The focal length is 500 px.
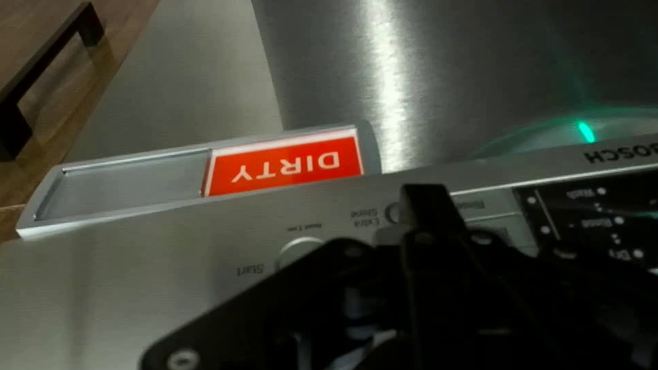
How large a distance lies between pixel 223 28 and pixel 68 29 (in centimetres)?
14.0

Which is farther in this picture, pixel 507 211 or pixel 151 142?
pixel 151 142

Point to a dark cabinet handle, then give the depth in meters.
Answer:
[35, 73], 0.380 meters

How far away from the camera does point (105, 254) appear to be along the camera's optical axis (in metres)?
0.219

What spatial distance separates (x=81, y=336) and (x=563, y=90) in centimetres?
27.3

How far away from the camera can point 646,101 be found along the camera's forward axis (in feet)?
0.891

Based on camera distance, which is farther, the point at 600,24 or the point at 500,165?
the point at 600,24

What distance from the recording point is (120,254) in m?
0.217

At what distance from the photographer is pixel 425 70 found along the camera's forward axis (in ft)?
1.080

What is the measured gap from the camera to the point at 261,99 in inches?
12.78

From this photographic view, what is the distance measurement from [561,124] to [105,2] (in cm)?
54.0

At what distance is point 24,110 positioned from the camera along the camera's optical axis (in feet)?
1.297

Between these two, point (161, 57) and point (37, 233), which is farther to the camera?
point (161, 57)

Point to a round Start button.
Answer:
[299, 251]

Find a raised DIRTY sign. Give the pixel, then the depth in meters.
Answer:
[286, 162], 0.256 meters

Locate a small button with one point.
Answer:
[393, 214]

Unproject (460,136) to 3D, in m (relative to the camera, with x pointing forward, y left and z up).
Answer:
(0.268, -0.070, 0.026)

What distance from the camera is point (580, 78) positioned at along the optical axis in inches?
11.76

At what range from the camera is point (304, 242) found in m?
0.205

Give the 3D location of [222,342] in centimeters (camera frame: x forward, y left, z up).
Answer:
(9.0, 1.9, -2.8)

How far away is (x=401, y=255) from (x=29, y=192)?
0.274 metres
